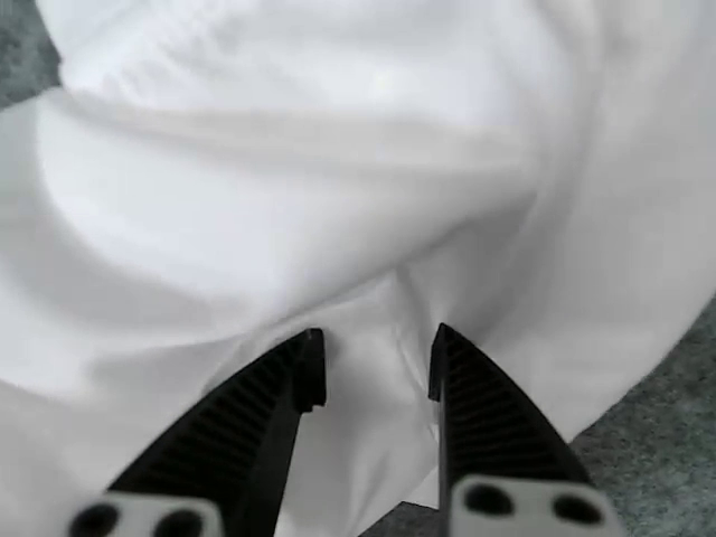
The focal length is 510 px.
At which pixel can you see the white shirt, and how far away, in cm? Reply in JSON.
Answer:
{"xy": [337, 168], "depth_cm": 12.7}

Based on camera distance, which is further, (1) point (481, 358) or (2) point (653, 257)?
(2) point (653, 257)

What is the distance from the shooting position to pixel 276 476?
0.332 feet

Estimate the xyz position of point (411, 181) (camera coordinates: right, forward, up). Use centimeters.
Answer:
(1.7, 12.7, 2.0)

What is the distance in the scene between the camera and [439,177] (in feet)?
0.413

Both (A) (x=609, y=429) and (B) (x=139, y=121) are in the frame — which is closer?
(B) (x=139, y=121)

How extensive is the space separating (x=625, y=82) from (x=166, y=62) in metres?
0.108

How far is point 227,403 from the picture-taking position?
10.3 cm

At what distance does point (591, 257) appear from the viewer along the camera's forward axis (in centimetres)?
14.0

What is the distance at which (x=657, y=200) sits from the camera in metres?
0.131

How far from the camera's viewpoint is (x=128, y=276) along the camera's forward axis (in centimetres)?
14.6

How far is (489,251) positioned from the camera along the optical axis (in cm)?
14.0

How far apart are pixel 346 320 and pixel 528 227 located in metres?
0.056

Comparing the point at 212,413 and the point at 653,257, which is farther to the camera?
the point at 653,257

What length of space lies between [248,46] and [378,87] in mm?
32

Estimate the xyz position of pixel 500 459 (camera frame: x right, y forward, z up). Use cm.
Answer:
(2.6, 8.6, -3.3)

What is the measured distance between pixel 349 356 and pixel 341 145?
2.40 inches

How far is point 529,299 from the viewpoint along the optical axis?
149mm
